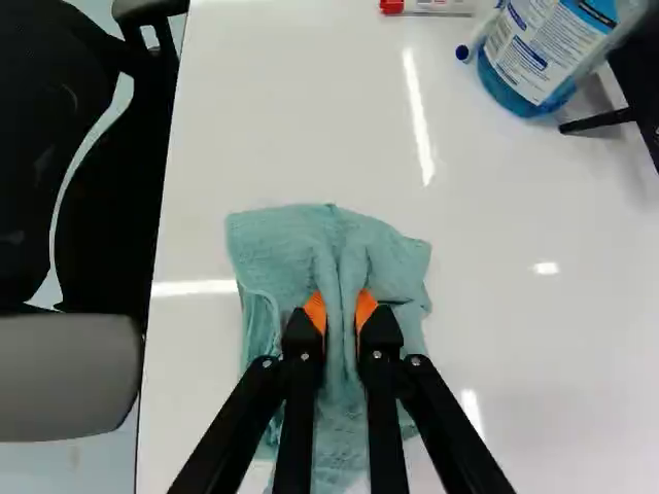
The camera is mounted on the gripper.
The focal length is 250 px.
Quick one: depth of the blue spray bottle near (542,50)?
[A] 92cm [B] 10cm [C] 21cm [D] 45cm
C
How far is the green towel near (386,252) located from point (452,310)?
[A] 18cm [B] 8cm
B
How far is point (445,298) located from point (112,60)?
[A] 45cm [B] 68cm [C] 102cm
B
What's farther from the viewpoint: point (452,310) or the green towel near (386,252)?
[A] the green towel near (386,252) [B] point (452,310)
B
